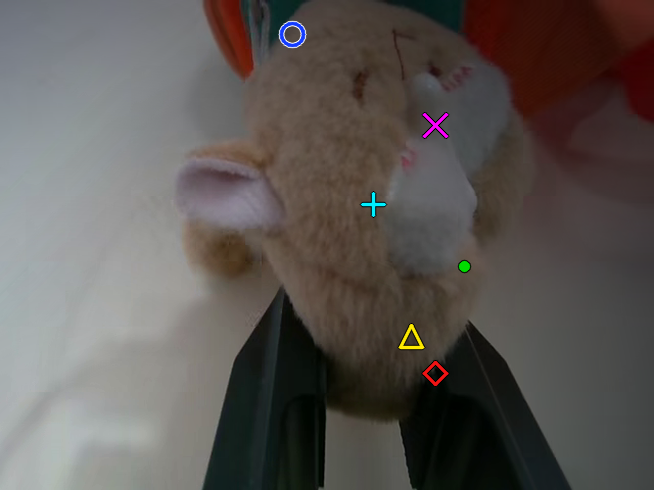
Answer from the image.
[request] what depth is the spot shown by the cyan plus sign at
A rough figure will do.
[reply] 58 millimeters
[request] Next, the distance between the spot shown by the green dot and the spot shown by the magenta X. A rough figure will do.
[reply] 25 millimeters
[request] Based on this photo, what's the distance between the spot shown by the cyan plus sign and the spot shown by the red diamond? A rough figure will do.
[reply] 28 millimeters
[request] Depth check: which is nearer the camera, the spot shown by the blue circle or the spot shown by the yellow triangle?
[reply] the spot shown by the yellow triangle
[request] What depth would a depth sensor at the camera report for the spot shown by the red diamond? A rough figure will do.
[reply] 62 millimeters
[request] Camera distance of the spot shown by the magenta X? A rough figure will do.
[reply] 69 millimeters
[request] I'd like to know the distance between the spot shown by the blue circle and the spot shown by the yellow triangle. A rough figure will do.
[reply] 63 millimeters
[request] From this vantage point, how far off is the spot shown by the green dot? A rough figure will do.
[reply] 62 millimeters
